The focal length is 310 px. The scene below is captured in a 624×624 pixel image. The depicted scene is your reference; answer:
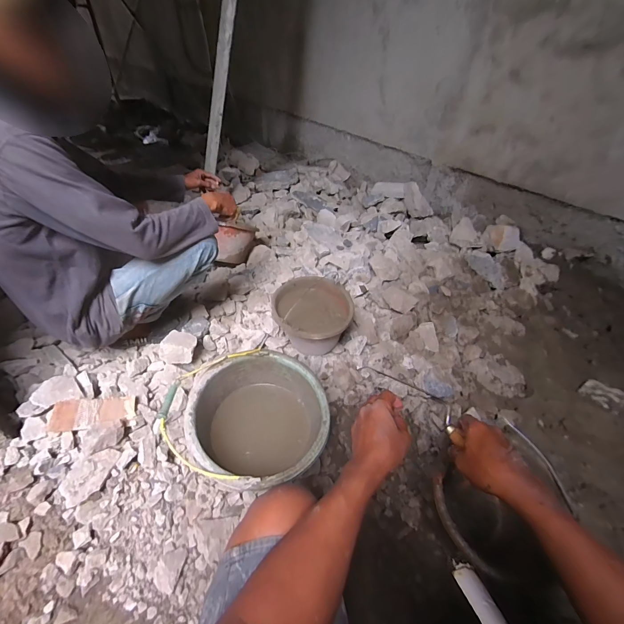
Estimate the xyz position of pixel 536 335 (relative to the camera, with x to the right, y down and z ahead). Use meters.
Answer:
(0.877, 0.091, 1.228)

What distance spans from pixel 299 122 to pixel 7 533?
2.671 m

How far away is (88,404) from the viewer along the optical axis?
2.572 ft

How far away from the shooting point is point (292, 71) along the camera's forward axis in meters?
2.212

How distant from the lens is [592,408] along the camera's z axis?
0.946 metres

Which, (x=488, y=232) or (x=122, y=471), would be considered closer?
(x=122, y=471)

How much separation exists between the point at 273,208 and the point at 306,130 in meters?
1.024

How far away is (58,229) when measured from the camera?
2.172ft

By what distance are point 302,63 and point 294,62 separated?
67mm

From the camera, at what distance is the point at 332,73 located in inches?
80.23

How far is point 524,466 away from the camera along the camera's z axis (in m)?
0.428

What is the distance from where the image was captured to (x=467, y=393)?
0.965 metres

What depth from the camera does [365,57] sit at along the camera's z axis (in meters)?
1.848

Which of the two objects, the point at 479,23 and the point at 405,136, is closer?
the point at 479,23

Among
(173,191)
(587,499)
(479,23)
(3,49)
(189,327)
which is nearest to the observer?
(3,49)

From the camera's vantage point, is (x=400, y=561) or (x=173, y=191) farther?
(x=173, y=191)

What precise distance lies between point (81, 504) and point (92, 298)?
45.9 centimetres

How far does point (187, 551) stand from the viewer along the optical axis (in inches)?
25.54

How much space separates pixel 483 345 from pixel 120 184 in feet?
4.469

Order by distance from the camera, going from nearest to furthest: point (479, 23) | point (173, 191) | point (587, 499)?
point (587, 499) → point (173, 191) → point (479, 23)

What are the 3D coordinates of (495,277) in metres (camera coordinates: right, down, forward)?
(0.856, -0.163, 1.464)

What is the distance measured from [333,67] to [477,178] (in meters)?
1.160

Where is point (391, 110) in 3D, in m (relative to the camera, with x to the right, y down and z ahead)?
(0.475, -1.211, 1.888)
